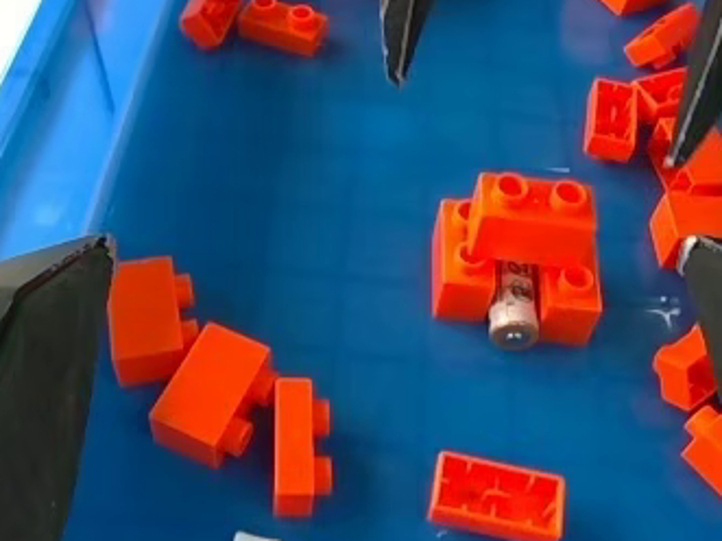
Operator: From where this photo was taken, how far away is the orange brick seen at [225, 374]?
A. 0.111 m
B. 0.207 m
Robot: B
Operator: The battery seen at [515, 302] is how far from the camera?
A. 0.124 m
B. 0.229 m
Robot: B
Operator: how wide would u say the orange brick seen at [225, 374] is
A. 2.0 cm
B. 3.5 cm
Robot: A
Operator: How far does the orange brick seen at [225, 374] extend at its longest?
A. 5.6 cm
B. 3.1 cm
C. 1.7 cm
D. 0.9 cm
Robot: B
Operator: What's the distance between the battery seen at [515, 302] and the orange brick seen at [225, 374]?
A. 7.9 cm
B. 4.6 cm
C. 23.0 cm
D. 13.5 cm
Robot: A
